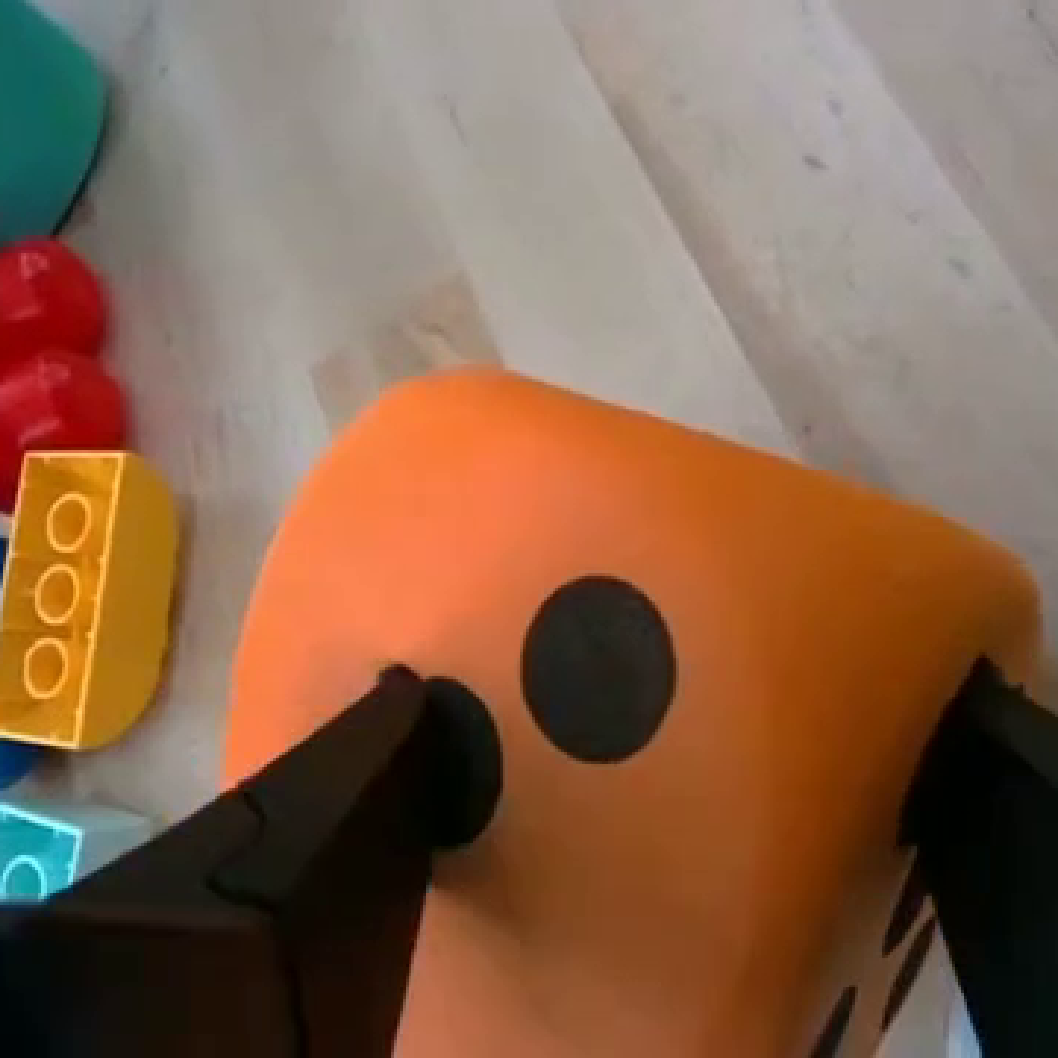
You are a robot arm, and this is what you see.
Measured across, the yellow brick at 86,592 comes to 3.3 centimeters.
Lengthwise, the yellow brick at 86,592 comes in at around 6.2 centimeters.
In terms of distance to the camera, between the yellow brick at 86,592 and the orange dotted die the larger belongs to the yellow brick.
